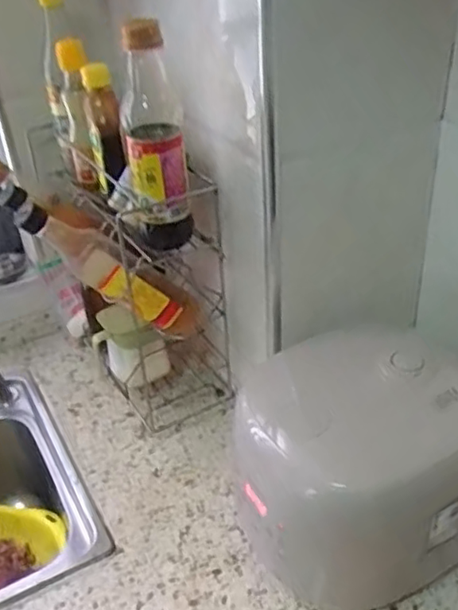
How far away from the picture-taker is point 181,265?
793 millimetres

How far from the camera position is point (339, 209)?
2.557 ft

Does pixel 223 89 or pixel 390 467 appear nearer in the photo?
pixel 390 467

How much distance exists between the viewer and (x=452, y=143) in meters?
0.762

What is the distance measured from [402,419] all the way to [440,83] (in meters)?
0.383

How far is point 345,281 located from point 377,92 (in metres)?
0.275

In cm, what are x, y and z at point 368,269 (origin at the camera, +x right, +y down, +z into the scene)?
(19.1, -4.9, 86.7)

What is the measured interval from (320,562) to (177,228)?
0.394 m

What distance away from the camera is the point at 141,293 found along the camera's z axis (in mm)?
763

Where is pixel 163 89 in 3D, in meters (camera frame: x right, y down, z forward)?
(-0.066, -0.216, 0.645)

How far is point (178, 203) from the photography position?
70.2 cm

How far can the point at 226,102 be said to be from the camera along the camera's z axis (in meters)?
0.850

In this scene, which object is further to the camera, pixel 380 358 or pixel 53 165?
pixel 53 165

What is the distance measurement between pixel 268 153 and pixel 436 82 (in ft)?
0.724

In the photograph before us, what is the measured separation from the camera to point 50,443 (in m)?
0.909

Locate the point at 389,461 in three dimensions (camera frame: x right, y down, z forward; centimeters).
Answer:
(15.4, 15.1, 60.6)

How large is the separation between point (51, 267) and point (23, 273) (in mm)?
87

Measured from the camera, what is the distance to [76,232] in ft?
2.437

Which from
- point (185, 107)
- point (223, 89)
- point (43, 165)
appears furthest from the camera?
point (43, 165)

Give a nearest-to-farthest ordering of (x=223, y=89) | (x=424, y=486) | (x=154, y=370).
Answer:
(x=424, y=486), (x=223, y=89), (x=154, y=370)

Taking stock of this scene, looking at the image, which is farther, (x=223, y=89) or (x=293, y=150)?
(x=223, y=89)

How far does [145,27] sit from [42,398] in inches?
23.18

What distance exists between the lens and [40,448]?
2.973 ft
